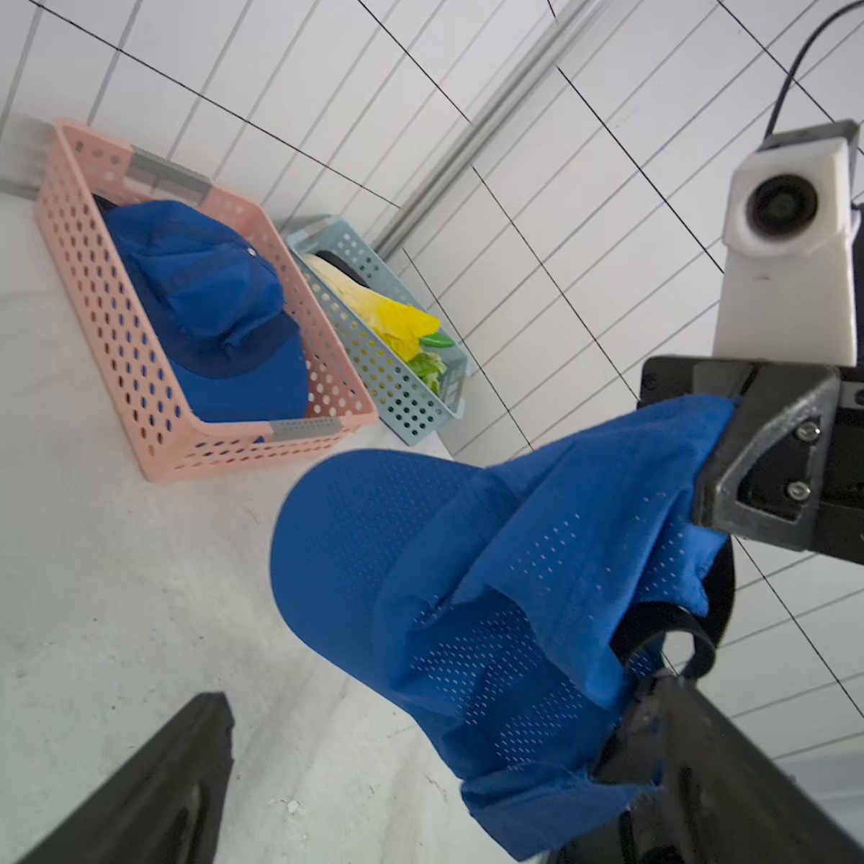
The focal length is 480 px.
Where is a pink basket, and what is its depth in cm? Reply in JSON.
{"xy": [183, 448], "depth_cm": 34.2}
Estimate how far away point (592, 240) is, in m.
0.678
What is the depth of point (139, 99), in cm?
45.1
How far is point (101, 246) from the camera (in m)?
0.364
